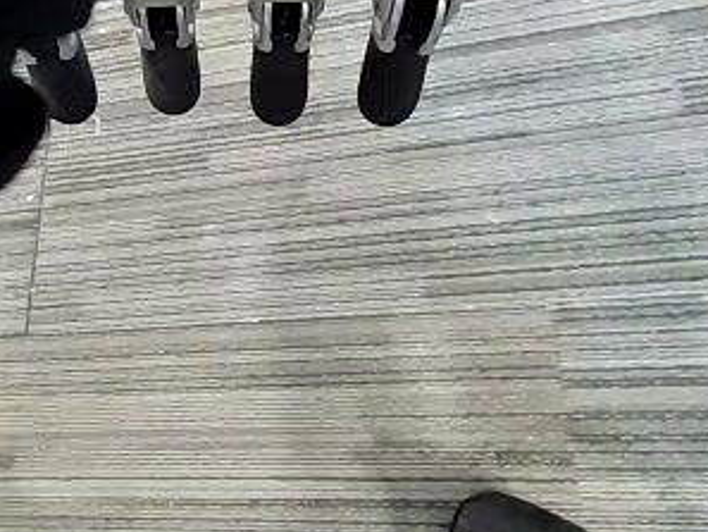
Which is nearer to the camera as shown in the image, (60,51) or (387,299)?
(60,51)

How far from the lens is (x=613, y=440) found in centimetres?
61.8

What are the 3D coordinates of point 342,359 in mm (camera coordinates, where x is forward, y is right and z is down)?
(651, -12, 79)

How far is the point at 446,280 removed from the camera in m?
0.654

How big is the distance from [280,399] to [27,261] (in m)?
0.288

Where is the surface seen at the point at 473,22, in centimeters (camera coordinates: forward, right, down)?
(69.5, 10.5, -22.0)

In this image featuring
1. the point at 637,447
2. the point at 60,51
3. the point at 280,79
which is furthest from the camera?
the point at 637,447

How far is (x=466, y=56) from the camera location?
2.264 feet

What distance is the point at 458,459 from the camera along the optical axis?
626mm

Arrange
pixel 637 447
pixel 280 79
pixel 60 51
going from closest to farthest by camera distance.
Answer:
pixel 60 51
pixel 280 79
pixel 637 447

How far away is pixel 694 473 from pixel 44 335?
547mm

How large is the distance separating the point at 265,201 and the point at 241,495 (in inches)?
10.09

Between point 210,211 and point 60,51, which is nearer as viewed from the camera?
point 60,51

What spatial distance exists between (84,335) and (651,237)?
492mm

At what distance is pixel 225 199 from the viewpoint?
2.273 feet

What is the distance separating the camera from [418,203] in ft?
2.196

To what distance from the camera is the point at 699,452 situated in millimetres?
610

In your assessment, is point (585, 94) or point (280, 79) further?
point (585, 94)

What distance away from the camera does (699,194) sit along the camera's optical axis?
0.646 metres

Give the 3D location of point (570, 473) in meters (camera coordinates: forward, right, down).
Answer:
(0.616, 0.159, 0.155)

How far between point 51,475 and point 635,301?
0.513m

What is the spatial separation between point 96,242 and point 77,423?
17.0cm

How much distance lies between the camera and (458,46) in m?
0.693
